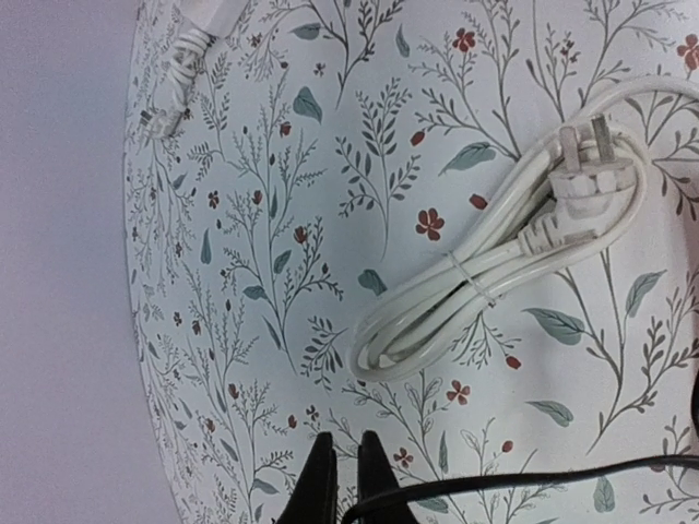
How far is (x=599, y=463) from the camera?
0.14 meters

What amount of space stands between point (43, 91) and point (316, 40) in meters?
0.40

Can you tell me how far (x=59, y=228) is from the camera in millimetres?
373

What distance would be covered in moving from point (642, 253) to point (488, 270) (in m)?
0.07

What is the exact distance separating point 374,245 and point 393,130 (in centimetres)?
6.7

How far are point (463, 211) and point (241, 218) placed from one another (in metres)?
0.18

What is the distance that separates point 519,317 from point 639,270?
64mm

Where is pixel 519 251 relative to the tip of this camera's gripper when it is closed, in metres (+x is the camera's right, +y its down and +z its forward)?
(0.071, -0.055, 0.050)

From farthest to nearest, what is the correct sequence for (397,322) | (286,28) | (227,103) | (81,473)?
(81,473) → (227,103) → (286,28) → (397,322)

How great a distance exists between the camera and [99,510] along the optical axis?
353 millimetres

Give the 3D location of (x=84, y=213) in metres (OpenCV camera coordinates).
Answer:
(-0.341, -0.056, 0.402)

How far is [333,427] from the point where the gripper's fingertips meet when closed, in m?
0.17

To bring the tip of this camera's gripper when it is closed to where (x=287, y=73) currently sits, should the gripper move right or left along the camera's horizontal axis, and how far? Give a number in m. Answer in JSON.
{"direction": "left", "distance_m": 0.044}

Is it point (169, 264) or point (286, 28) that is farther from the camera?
point (169, 264)

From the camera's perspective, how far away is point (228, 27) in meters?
0.28

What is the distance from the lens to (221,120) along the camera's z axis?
30.1 centimetres

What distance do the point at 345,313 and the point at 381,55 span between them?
16.2cm

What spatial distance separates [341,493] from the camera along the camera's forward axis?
0.24 meters

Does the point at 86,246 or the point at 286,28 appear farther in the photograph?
the point at 86,246

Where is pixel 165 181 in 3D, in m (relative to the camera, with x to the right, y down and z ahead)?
(-0.196, -0.081, 0.366)

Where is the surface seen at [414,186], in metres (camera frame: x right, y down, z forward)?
(0.037, -0.038, 0.198)

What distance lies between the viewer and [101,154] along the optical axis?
0.42 m

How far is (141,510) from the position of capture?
40.2 centimetres

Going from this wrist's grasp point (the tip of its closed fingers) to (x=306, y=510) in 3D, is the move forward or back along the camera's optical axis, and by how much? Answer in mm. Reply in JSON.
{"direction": "back", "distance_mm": 34}

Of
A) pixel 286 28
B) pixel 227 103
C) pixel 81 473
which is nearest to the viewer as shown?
pixel 286 28

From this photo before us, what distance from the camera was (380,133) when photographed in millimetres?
208

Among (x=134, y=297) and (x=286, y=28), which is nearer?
(x=286, y=28)
